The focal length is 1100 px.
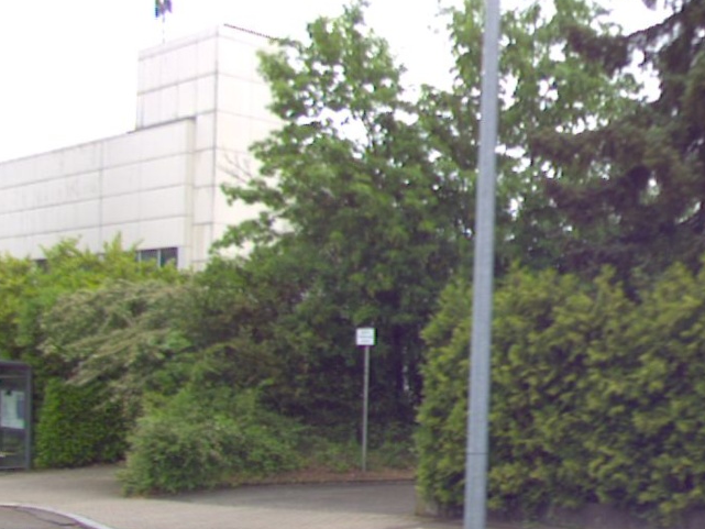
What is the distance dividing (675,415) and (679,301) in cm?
122

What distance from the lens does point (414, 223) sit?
21987mm

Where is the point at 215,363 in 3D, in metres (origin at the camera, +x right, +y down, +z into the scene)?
(-2.50, 1.84, 21.65)

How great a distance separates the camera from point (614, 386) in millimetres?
11233

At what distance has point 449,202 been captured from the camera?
25.5 metres

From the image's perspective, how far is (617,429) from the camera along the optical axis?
11582 mm

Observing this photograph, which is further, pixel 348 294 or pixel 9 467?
pixel 9 467

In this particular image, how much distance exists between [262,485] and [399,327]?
12.7ft

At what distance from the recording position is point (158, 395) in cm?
2174

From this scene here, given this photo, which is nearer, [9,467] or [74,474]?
[74,474]

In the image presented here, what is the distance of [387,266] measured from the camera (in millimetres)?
21575

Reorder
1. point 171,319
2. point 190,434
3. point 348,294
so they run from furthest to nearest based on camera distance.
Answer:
point 171,319
point 348,294
point 190,434

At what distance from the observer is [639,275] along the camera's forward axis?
478 inches

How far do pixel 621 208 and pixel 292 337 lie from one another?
9.71 metres

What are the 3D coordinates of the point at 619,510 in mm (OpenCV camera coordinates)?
(2888, 2616, 11626)

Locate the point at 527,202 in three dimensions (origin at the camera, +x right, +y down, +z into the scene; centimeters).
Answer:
(388, -138, 2460)

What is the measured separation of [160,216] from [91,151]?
239 inches

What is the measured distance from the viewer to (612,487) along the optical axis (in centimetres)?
1151

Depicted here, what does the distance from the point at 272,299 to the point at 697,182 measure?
447 inches

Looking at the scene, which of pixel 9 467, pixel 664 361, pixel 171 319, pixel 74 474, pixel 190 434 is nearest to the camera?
pixel 664 361

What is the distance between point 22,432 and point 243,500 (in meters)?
11.8

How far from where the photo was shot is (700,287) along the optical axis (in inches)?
475

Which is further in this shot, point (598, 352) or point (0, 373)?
point (0, 373)
